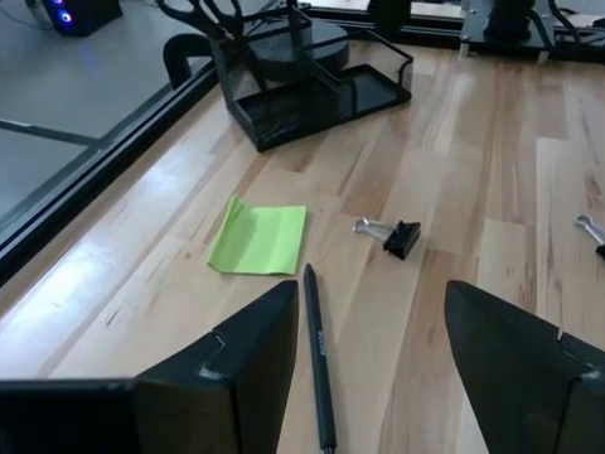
Operator: If the two vertical halves of the frame changed places, would the binder clip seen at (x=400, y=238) be found to the right of the centre line?
Robot: no
Operator: Measured horizontally, which side edge of the photo is a shorter distance from the binder clip: left or right?
Robot: right
